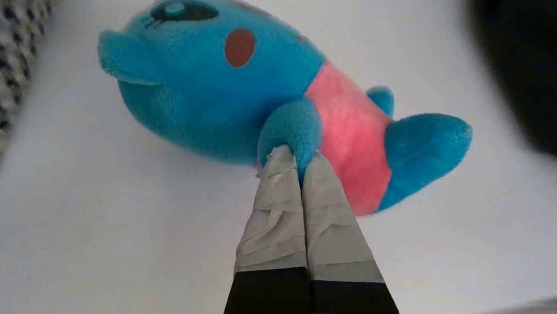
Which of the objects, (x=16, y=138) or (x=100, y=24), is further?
(x=100, y=24)

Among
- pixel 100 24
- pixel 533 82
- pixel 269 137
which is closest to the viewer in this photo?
pixel 269 137

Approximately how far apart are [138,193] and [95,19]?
0.548 feet

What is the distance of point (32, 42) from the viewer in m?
0.229

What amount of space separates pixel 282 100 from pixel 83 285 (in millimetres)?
172

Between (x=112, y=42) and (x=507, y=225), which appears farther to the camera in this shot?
(x=507, y=225)

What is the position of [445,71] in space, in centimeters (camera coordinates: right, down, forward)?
(19.0, -9.7, 39.2)

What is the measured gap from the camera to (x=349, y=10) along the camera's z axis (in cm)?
39.0

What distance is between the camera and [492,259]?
0.298 meters

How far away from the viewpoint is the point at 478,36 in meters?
0.441

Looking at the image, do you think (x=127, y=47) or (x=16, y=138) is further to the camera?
(x=16, y=138)

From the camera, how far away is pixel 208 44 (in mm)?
148

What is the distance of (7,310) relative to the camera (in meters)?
0.186

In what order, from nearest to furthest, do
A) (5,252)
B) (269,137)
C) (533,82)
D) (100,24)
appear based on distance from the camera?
(269,137), (5,252), (100,24), (533,82)

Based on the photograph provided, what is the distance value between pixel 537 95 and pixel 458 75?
0.083 meters

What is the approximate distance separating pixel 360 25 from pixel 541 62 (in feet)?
0.658

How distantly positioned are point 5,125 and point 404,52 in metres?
0.377

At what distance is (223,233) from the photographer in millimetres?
241

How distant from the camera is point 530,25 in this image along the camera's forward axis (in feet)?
1.281

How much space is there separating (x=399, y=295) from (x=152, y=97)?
0.230 metres

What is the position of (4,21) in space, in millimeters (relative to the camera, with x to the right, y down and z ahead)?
(-161, -80, 191)

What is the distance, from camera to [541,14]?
386mm

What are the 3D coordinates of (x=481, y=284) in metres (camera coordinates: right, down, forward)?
(0.172, 0.108, 0.285)
